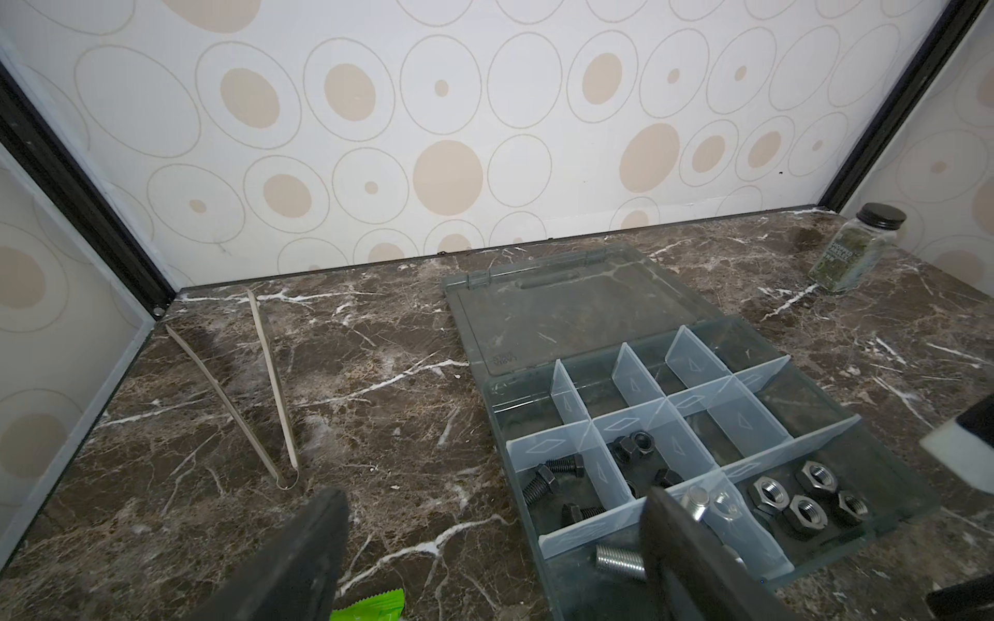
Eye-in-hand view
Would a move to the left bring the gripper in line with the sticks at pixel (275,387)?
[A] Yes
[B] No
A
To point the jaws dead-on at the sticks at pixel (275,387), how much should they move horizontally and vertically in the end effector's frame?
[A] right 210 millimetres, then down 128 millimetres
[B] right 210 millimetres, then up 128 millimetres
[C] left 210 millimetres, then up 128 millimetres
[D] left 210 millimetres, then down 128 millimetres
D
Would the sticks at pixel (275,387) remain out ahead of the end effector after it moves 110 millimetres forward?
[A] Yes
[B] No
A
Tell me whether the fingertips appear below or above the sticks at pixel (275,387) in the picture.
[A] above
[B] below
B
